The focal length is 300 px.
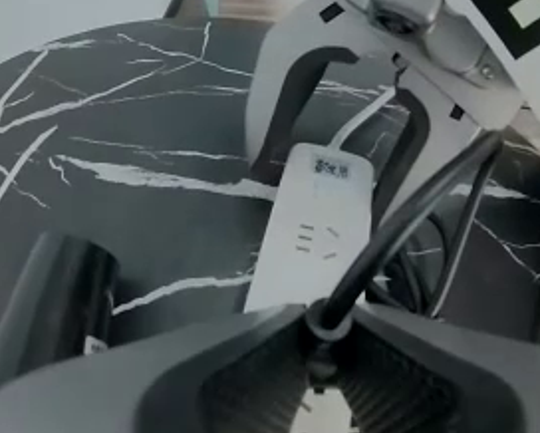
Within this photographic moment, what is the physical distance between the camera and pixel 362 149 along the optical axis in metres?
0.217

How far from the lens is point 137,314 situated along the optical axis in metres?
0.160

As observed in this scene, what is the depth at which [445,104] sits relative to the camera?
114 mm

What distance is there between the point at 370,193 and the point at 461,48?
9.4 cm

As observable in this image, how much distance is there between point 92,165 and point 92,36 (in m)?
0.172

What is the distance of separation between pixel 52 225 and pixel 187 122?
0.389 feet

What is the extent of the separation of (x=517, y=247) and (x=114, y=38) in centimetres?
41.6

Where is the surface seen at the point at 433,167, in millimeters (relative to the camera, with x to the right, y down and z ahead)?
(81, -23, 133)

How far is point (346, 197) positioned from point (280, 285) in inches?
2.38

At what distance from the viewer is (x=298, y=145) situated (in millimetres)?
177

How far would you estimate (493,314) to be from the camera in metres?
0.167

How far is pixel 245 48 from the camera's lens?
26.3cm

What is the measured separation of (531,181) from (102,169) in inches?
14.22

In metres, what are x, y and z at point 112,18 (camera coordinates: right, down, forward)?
(-0.530, -0.604, 0.787)

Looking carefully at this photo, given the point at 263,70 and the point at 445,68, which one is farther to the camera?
the point at 263,70

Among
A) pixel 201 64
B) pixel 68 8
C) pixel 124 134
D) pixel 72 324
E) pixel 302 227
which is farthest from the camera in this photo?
pixel 68 8

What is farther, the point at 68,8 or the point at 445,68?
the point at 68,8

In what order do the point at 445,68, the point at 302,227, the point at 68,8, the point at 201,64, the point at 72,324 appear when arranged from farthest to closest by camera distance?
1. the point at 68,8
2. the point at 201,64
3. the point at 302,227
4. the point at 72,324
5. the point at 445,68

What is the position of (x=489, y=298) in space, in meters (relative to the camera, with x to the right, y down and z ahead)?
(0.145, 0.062, 0.171)

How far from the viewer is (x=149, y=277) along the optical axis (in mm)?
170

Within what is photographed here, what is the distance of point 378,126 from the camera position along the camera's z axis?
9.01 inches

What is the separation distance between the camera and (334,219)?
15.7cm

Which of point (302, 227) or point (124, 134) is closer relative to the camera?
point (302, 227)
